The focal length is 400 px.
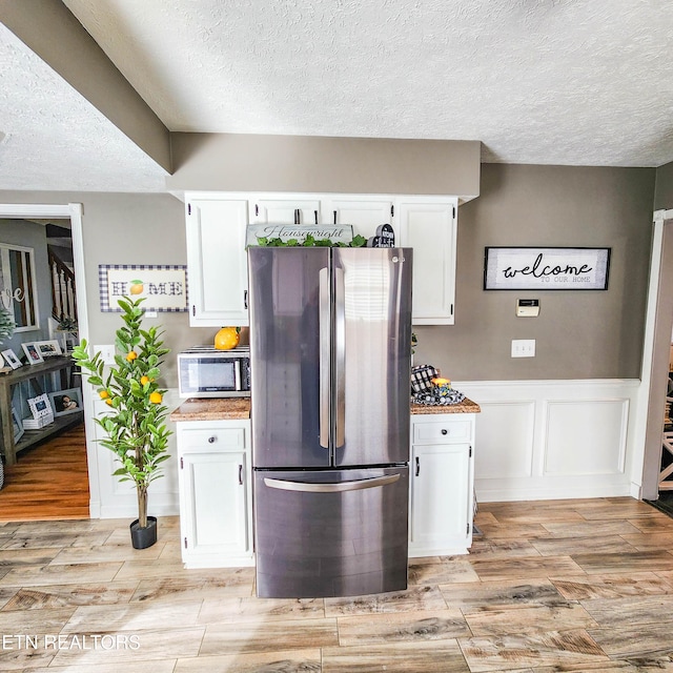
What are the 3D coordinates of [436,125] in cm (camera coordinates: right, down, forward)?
(55, -116, 219)

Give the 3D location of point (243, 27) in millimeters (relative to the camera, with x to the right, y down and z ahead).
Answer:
(-317, -1053, 1361)

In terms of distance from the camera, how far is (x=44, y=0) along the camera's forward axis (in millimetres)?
1179

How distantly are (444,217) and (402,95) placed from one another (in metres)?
0.83

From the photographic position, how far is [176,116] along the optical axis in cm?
208

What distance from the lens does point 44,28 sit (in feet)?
3.86

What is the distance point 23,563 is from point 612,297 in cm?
424

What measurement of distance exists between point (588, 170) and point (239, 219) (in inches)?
98.0

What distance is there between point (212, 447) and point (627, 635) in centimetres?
218

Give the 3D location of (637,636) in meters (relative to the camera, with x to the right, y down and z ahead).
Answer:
(1.38, 1.37, 1.83)

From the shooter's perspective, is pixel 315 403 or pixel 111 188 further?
pixel 111 188

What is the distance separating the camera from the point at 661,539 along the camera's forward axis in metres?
2.55

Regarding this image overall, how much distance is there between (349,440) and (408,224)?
135 cm

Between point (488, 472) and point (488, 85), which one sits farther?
point (488, 472)

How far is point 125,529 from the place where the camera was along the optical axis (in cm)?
268

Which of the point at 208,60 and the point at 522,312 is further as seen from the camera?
the point at 522,312

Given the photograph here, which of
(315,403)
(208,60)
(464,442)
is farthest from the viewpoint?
(464,442)

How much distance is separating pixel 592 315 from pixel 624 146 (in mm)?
1144

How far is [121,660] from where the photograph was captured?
171cm

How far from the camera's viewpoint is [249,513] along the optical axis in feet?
7.35

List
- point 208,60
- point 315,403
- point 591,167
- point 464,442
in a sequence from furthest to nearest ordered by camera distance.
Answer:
point 591,167
point 464,442
point 315,403
point 208,60

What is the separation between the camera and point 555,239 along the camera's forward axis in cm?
289

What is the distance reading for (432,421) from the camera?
2287mm
